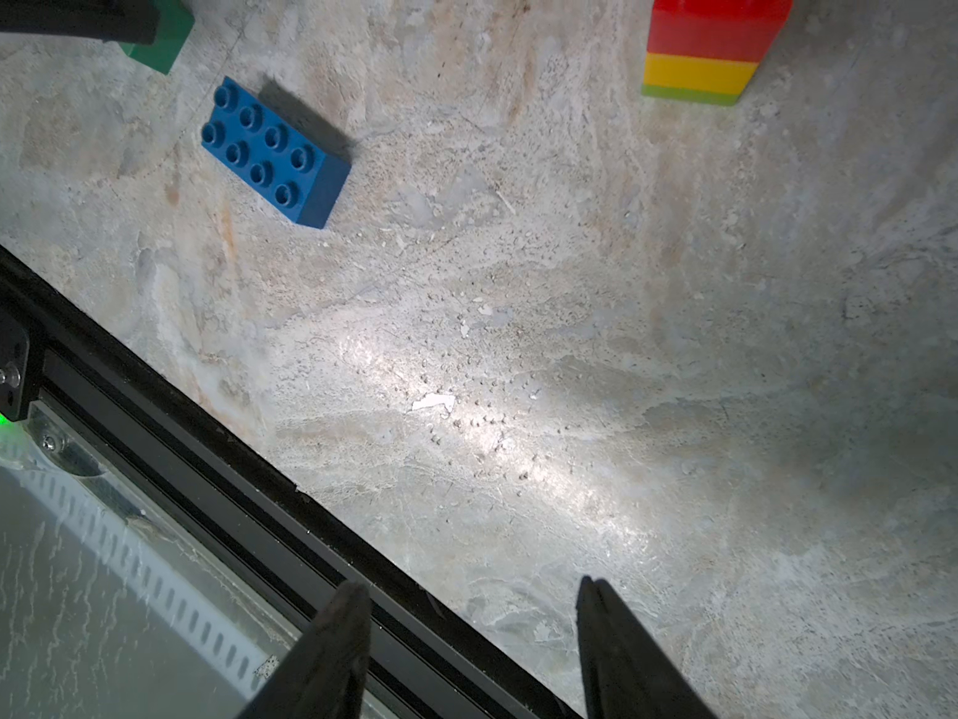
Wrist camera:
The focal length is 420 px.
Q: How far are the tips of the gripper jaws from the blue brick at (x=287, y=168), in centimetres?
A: Distance from the claw tips to the blue brick at (x=287, y=168) is estimated at 17 cm.
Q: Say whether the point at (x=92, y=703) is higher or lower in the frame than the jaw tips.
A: In the frame, the point at (x=92, y=703) appears lower than the jaw tips.
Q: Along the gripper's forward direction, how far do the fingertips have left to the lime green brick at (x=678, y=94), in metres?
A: Along the gripper's pointing direction, the lime green brick at (x=678, y=94) lies ahead of the fingertips by 0.11 m.
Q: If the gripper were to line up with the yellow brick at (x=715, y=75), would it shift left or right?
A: To center on the yellow brick at (x=715, y=75), the arm must translate right.
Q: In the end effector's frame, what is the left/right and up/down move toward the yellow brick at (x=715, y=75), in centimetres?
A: To line the gripper up with the yellow brick at (x=715, y=75) in its own frame, it should move 8 cm to the right and 11 cm up.
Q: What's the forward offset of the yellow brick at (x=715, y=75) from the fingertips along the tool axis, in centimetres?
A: The along-axis distance from the fingertips to the yellow brick at (x=715, y=75) works out to 9 cm.
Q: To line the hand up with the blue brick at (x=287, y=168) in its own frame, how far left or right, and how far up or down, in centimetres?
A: In the tool frame, pointing the fingers straight at the blue brick at (x=287, y=168) calls for a shift of 8 cm to the left and 8 cm up.
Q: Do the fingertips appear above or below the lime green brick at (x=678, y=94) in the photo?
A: The fingertips appear below the lime green brick at (x=678, y=94) in the photo.
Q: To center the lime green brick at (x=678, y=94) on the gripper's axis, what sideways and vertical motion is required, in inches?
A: To line the gripper up with the lime green brick at (x=678, y=94) in its own frame, it should move 3 in to the right and 4 in up.
